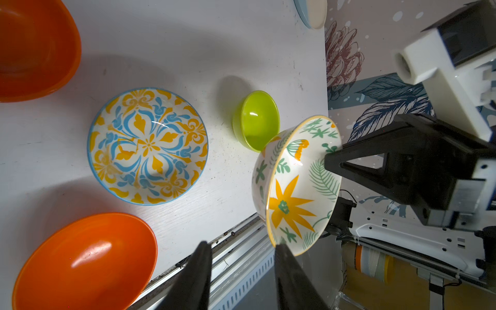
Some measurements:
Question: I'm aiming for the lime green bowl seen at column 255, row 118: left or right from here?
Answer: right

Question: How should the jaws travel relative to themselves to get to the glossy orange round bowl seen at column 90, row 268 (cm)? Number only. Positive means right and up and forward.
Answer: -18.0, -11.7, +6.1

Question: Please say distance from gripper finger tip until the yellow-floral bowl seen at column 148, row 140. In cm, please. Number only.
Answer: 19.6

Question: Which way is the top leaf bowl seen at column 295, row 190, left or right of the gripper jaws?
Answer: right

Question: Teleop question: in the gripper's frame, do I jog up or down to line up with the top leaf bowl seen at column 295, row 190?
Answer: down

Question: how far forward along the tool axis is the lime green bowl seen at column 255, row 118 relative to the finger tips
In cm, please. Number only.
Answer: 30.0

